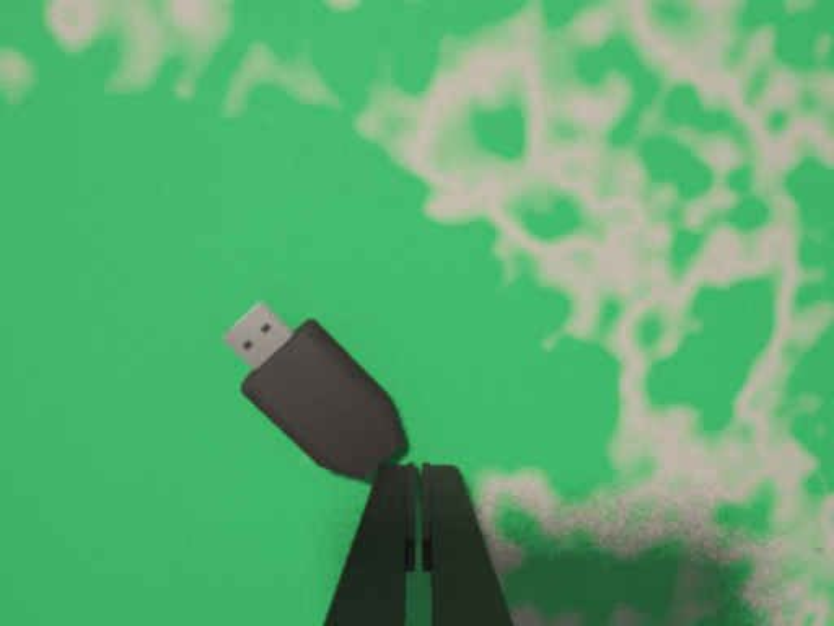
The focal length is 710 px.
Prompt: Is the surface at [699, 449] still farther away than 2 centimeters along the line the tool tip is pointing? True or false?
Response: false

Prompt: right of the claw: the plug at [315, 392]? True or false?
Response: false

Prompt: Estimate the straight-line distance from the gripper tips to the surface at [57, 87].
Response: The gap is 78 millimeters.

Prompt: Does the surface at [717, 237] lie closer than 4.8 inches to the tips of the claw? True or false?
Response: true

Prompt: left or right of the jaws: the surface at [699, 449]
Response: The surface at [699, 449]? right.

